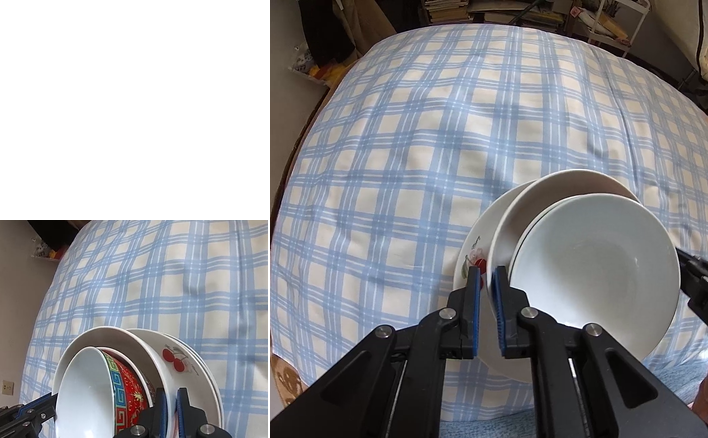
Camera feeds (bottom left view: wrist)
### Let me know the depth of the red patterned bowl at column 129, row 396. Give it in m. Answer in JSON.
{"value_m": 0.113}

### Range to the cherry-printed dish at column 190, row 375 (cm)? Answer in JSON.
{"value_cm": 15.5}

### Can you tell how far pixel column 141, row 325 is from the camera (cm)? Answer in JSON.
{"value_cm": 23.0}

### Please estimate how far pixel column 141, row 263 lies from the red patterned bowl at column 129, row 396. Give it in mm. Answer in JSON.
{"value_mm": 203}

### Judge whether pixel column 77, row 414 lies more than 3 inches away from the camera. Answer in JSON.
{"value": true}

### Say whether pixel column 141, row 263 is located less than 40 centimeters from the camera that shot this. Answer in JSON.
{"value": true}

